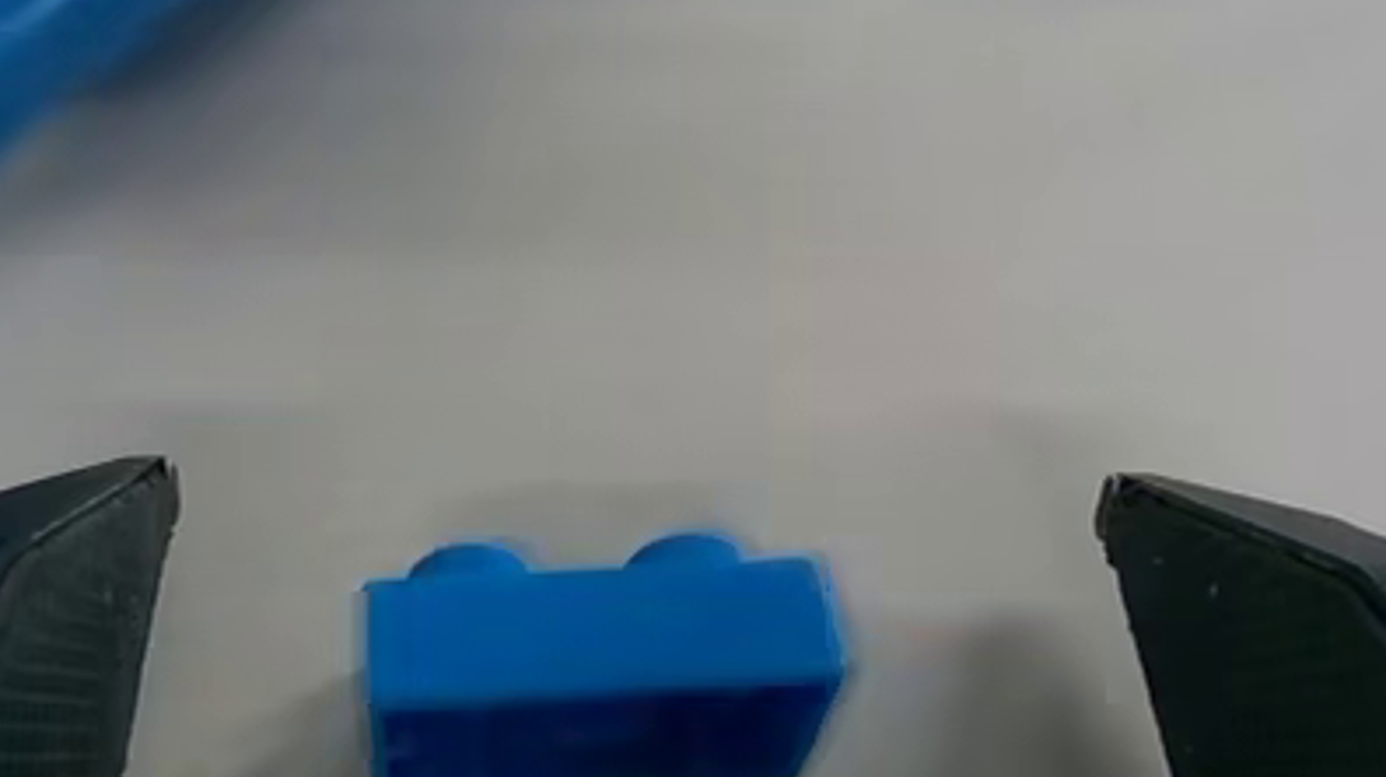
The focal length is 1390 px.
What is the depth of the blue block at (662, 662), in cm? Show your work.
Actual span ≈ 3.1 cm
Edge pixels: (364, 675), (844, 655)
Span in the image = sqrt((844 - 364)^2 + (675 - 655)^2) = 480 px
Distance from the camera = focal length * actual span / span in the image = 1390 * 3.1 / 480 = 9.0 cm
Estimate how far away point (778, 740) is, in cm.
9.7
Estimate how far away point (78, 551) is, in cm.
8.5
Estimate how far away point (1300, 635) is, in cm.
7.6
